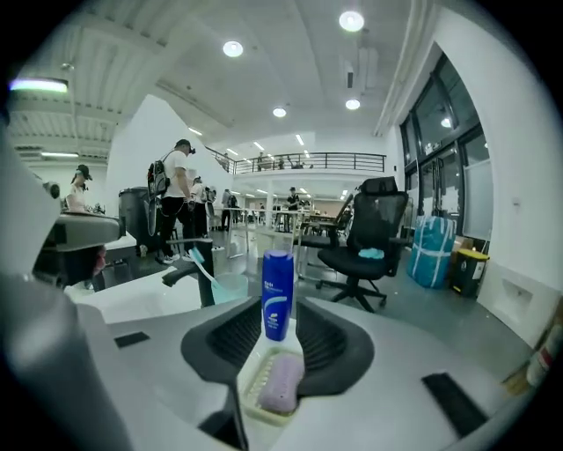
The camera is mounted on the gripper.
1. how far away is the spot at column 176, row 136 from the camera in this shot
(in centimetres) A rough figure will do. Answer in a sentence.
The range from the camera to the spot at column 176, row 136 is 248 cm.
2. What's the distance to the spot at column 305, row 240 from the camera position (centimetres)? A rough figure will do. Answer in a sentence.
The depth of the spot at column 305, row 240 is 137 cm.
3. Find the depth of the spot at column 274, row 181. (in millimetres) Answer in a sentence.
Measured from the camera, the spot at column 274, row 181 is 6411 mm away.
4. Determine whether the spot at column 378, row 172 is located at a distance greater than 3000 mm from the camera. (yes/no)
yes
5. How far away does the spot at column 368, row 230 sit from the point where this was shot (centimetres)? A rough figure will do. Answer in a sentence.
The distance between the lens and the spot at column 368, row 230 is 104 cm.
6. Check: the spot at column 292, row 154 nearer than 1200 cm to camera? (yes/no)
yes
